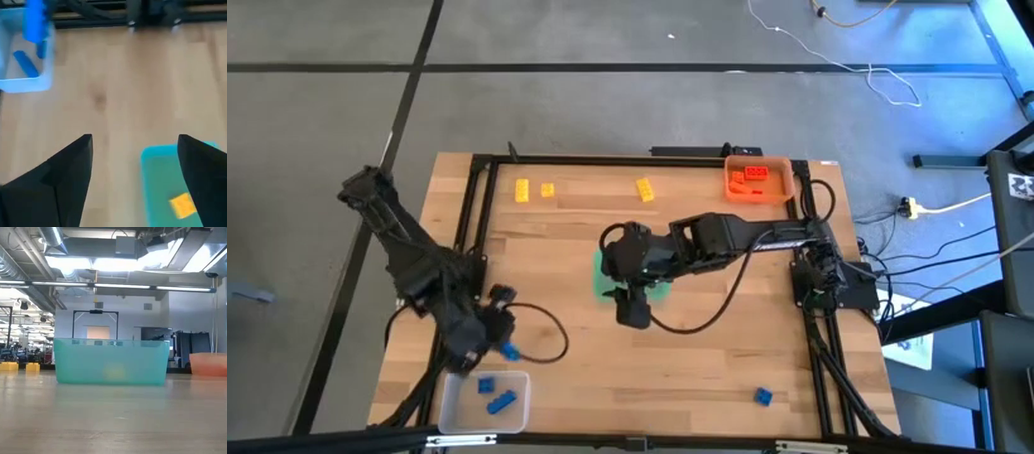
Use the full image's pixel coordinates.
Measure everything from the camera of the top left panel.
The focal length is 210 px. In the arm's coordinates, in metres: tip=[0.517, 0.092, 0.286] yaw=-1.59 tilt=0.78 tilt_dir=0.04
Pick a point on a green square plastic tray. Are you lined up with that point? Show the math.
Green square plastic tray: pixel (157, 183)
Going straight down, the gripper lands at: (125, 187)
Offset right in the picture: about 0.058 m
Offset up in the picture: about 0.007 m
Picture right, in the arm's axes = (cos(yaw), sin(yaw)) = (cos(-1.59), sin(-1.59)) = (-0.019, -1.000)
Picture up, in the arm's axes = (-sin(yaw), cos(yaw)) = (1.000, -0.019)
Move = offset right * picture right + offset up * picture up = 0.058 * (-0.019, -1.000) + 0.007 * (1.000, -0.019) = (0.006, -0.058) m
New position = tip + move = (0.517, 0.092) + (0.006, -0.058) = (0.523, 0.034) m
Distance to move = sqrt(0.006^2 + (-0.058)^2) = 0.058 m
Lined up (within 0.02 m)? 0.058 >= 0.02, so no
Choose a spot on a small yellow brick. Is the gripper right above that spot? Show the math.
Small yellow brick: pixel (182, 206)
Going straight down, the gripper lands at: (125, 187)
Offset right in the picture: about 0.094 m
Offset up in the picture: about -0.031 m
Picture right, in the arm's axes = (cos(yaw), sin(yaw)) = (cos(-1.59), sin(-1.59)) = (-0.019, -1.000)
Picture up, in the arm's axes = (-sin(yaw), cos(yaw)) = (1.000, -0.019)
Move = offset right * picture right + offset up * picture up = 0.094 * (-0.019, -1.000) + (-0.031) * (1.000, -0.019) = (-0.033, -0.093) m
New position = tip + move = (0.517, 0.092) + (-0.033, -0.093) = (0.484, -0.001) m
Distance to move = sqrt((-0.033)^2 + (-0.093)^2) = 0.099 m
Lined up (within 0.02 m)? 0.099 >= 0.02, so no
